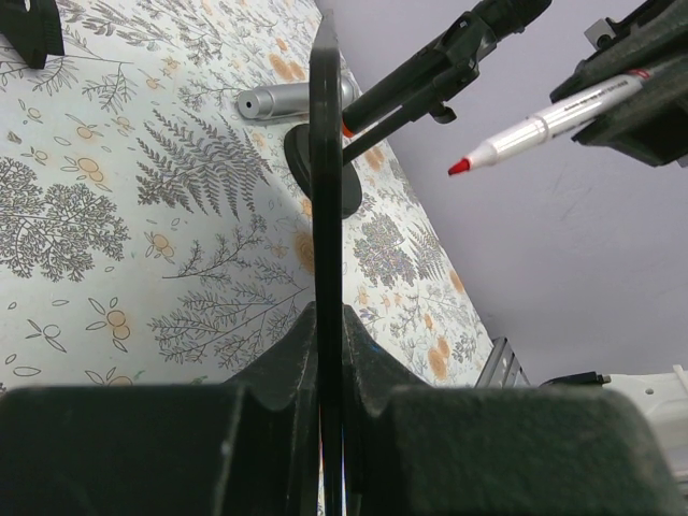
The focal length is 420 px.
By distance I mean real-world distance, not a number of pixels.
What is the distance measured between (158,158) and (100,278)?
10.7 cm

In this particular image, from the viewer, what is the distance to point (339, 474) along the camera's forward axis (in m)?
0.11

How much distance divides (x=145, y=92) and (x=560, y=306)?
671 millimetres

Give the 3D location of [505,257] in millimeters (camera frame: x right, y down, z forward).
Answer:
(289, -8, 715)

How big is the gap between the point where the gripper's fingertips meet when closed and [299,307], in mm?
198

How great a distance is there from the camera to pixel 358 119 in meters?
0.49

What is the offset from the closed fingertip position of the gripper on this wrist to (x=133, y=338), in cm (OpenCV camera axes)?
(-10.7, 2.3, 7.5)

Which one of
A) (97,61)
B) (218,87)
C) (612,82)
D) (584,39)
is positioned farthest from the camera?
(584,39)

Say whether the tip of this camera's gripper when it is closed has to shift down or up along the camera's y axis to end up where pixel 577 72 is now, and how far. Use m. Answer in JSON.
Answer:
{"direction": "up", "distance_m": 0.081}

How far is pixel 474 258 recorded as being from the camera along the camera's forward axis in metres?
0.74

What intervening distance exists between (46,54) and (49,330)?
15.9 cm

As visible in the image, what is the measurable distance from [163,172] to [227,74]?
6.75 inches

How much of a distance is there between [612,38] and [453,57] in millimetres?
221

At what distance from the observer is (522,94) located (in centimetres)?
65.6

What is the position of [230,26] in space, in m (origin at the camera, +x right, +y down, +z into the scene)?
(-0.116, -0.260, 0.460)

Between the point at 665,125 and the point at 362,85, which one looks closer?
the point at 665,125

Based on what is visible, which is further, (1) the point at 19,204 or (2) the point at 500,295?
(2) the point at 500,295

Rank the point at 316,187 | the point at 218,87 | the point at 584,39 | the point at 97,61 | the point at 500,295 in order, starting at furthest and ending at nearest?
the point at 500,295 > the point at 584,39 > the point at 218,87 > the point at 97,61 > the point at 316,187

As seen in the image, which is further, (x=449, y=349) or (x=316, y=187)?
(x=449, y=349)

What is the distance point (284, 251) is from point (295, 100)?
0.18m

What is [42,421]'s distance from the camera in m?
0.03

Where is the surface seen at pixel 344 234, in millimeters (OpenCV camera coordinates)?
(10, -29, 459)

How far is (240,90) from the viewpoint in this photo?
0.42 m

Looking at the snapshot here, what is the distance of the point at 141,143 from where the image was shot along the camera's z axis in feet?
0.94

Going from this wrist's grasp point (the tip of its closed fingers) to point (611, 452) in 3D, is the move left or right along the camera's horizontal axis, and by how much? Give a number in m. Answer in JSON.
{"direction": "right", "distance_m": 0.021}

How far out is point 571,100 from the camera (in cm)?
13.3

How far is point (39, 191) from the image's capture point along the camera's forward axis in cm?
21.8
